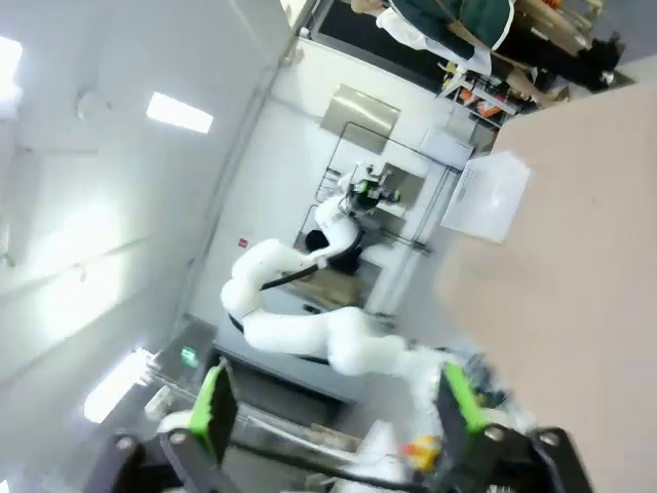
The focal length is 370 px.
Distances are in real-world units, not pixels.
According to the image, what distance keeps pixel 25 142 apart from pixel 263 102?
303.4 centimetres

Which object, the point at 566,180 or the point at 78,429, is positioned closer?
the point at 566,180

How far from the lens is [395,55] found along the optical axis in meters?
3.707

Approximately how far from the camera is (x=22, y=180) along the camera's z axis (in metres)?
1.253

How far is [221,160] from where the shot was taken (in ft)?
11.582

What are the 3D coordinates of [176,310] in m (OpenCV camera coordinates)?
(-1.744, 0.577, 3.970)

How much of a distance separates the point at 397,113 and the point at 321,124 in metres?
0.853

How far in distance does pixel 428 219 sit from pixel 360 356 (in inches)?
133.34

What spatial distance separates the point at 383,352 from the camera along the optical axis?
0.953m

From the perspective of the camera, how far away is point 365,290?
429.1 cm

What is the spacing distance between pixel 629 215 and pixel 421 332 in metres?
2.963

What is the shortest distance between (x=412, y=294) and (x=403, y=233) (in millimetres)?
685

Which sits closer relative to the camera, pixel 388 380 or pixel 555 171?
pixel 555 171

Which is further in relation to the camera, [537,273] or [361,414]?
[361,414]

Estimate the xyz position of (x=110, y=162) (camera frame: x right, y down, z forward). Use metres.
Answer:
(-1.293, -0.572, 1.886)

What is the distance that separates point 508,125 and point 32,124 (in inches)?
72.79

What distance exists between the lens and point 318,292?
4.035m

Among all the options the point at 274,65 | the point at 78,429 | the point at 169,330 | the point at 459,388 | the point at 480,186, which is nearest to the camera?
the point at 459,388

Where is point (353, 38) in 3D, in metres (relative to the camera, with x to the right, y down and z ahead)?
(0.270, -2.491, 3.690)

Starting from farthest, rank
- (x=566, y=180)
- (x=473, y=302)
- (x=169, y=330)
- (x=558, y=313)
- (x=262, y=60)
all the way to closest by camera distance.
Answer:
(x=169, y=330), (x=262, y=60), (x=473, y=302), (x=566, y=180), (x=558, y=313)

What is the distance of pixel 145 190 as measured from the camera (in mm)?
2413

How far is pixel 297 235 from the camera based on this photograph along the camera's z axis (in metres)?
4.186

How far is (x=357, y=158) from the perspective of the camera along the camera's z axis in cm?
397.9
